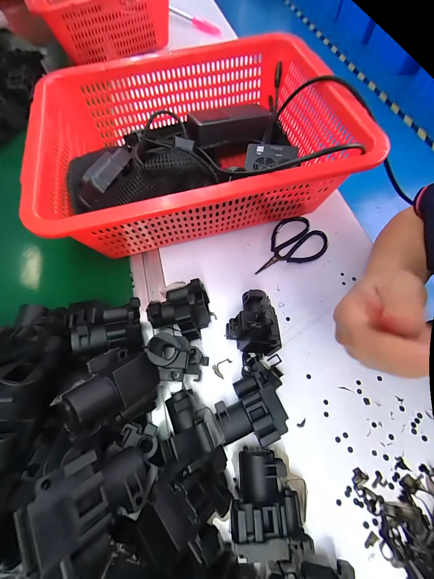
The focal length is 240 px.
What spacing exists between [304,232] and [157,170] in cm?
22.0

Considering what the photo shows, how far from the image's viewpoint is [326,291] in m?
0.32

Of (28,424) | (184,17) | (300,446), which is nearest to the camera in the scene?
(28,424)

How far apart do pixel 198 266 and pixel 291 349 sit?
162 mm

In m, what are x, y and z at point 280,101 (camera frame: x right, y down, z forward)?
(0.104, -0.309, 0.394)

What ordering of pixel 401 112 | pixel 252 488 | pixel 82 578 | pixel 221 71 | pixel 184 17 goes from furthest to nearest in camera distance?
pixel 401 112
pixel 184 17
pixel 221 71
pixel 252 488
pixel 82 578

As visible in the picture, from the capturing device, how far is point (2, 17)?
0.68 metres

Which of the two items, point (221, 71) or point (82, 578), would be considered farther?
point (221, 71)

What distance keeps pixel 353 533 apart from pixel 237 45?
597mm

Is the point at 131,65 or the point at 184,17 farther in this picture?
the point at 184,17

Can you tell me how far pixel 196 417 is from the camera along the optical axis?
0.22 m

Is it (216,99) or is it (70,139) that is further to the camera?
(216,99)

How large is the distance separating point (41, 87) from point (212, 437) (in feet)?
1.56

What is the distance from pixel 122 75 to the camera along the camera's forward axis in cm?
35.2

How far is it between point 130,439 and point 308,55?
0.52m

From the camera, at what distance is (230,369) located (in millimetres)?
276

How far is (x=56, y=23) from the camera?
1.565 ft

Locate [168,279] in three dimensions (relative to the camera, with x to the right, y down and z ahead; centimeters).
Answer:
(-6.7, -1.3, 32.8)

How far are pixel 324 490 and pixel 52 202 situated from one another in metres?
0.41

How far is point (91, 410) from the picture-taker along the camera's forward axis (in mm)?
184

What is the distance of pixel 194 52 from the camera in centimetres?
34.4

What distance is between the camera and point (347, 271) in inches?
12.83

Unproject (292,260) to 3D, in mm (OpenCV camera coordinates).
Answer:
(104, -40, 330)
